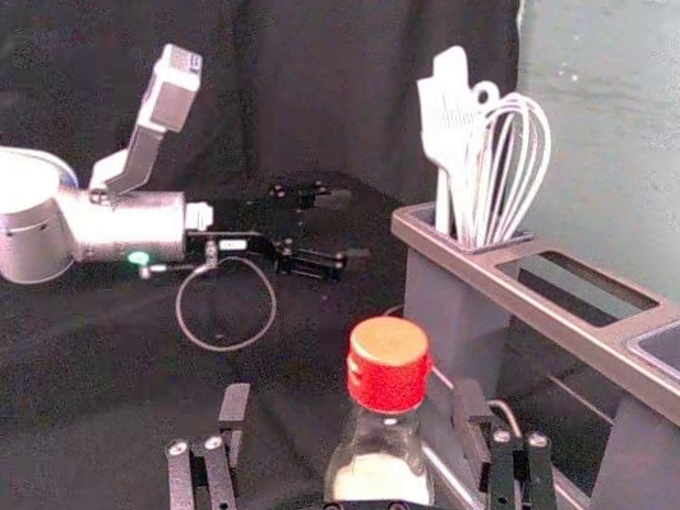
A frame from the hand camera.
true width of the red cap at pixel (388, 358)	3.1 centimetres
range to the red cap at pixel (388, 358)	17.5 centimetres
